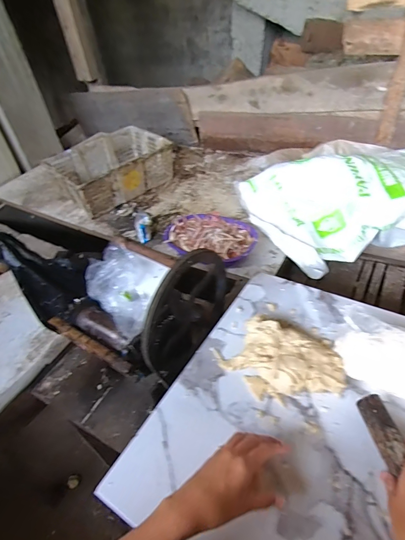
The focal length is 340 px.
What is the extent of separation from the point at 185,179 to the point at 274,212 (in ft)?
1.86

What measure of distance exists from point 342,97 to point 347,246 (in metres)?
0.73

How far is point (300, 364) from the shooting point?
519mm

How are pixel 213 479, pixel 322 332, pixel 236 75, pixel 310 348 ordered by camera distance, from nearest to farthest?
1. pixel 213 479
2. pixel 310 348
3. pixel 322 332
4. pixel 236 75

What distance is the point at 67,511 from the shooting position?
1.20 meters

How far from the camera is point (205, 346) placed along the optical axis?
61.4 centimetres

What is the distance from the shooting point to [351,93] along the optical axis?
132.9 cm

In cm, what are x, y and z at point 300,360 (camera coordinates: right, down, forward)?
(15.1, 14.0, 52.2)

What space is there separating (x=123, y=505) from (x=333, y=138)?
1493mm

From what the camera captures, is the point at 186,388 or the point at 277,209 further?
the point at 277,209

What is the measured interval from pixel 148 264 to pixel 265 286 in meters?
0.25

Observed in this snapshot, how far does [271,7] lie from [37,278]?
7.458 feet

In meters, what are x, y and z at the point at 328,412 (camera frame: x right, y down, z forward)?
(0.186, 0.211, 0.500)

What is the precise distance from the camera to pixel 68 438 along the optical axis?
1239 mm

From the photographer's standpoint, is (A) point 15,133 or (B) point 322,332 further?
(A) point 15,133

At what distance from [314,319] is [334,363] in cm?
11.4

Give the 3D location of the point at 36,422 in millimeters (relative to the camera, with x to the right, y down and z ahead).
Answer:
(-585, 536, 1192)

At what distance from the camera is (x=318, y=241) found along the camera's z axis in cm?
102.0

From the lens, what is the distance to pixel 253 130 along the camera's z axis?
1.57 m

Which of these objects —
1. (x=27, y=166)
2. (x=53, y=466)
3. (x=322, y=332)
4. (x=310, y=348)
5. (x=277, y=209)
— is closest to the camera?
(x=310, y=348)

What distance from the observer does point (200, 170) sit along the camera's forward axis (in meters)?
1.56

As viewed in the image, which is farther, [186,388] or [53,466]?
[53,466]

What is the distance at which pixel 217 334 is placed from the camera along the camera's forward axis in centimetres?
63.8
